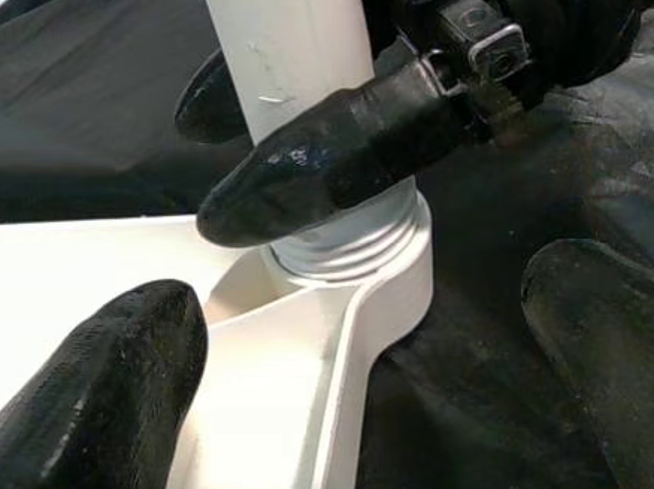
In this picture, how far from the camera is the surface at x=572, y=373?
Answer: 94 mm
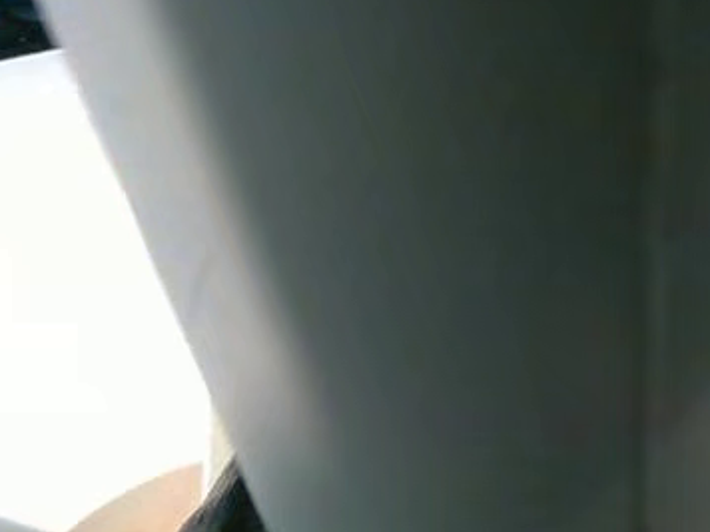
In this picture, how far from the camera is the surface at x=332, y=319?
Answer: 59 mm
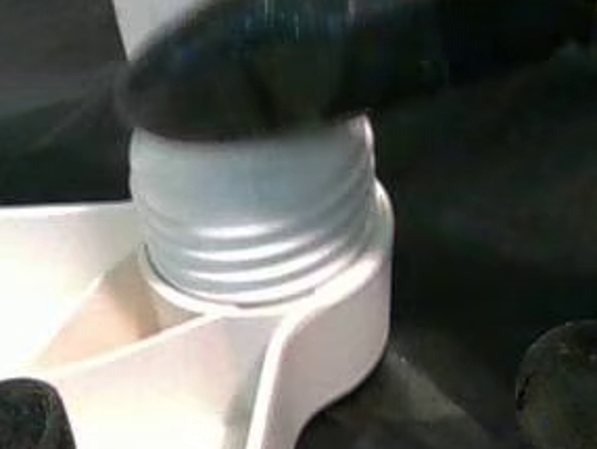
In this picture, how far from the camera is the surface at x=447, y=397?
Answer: 207 mm
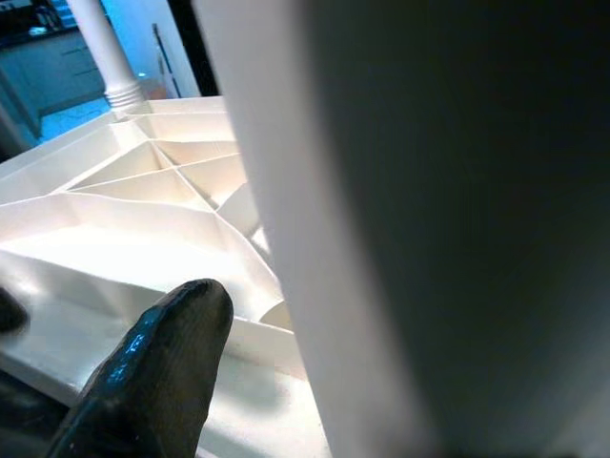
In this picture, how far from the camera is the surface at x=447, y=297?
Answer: 93 mm
